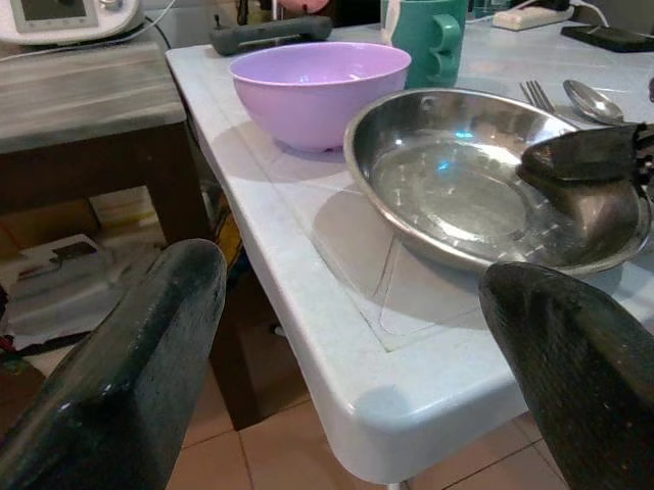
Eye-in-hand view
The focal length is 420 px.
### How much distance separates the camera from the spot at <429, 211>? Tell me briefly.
The spot at <429, 211> appears at a camera distance of 24.5 cm.

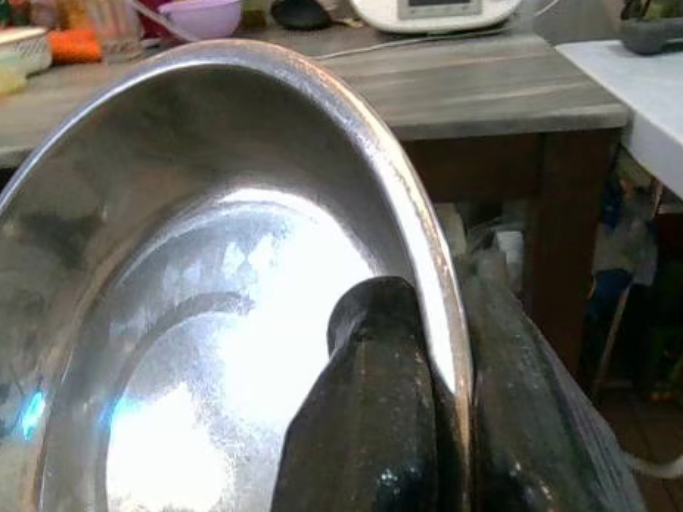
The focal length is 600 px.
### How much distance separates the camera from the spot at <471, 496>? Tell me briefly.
The spot at <471, 496> appears at a camera distance of 6.4 cm.

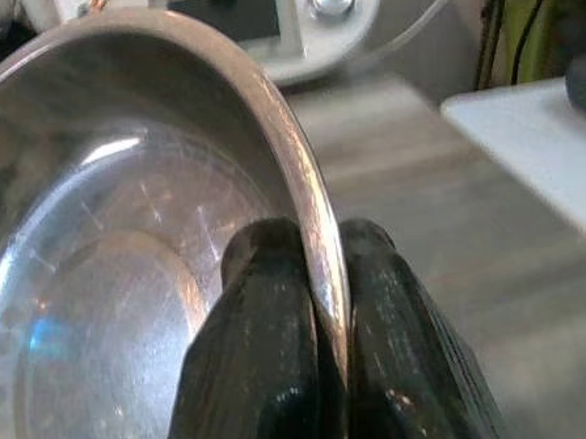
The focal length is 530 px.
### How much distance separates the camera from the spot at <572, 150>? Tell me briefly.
The spot at <572, 150> appears at a camera distance of 33.5 cm.

